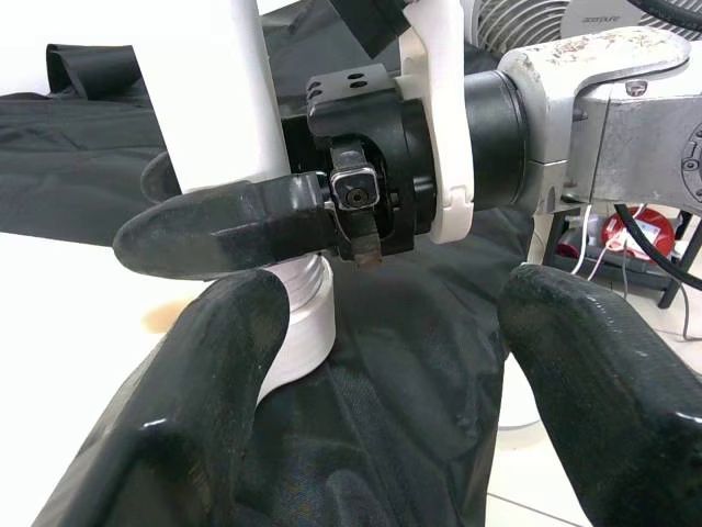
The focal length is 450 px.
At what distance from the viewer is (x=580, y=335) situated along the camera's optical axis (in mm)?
70

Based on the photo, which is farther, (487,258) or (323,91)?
(487,258)

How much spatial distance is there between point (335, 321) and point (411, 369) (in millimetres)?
46

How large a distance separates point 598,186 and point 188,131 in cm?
12.5

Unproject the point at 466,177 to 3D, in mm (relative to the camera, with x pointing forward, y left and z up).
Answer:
(128, -32, 25)

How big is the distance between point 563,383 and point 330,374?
0.132 m

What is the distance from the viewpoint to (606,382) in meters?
0.064

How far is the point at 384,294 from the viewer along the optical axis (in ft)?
0.763

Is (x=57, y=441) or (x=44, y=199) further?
(x=44, y=199)

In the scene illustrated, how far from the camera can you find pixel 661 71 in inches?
5.06

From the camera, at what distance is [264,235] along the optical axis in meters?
0.117

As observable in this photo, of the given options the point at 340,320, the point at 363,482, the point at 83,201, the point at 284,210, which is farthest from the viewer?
the point at 83,201

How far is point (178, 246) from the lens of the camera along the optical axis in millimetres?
119

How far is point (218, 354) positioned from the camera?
0.221ft

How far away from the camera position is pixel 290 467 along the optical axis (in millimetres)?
163

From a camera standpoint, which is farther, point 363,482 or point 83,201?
point 83,201

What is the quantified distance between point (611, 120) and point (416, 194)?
0.200 feet

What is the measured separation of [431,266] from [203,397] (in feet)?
0.652

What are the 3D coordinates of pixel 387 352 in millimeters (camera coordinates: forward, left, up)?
(203, -15, -40)

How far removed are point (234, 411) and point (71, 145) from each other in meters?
0.410

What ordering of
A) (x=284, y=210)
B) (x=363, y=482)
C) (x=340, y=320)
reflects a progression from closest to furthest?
1. (x=284, y=210)
2. (x=363, y=482)
3. (x=340, y=320)

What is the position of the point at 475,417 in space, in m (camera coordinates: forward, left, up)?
(0.180, -0.048, -0.062)

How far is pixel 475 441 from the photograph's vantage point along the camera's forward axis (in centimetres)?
17.2
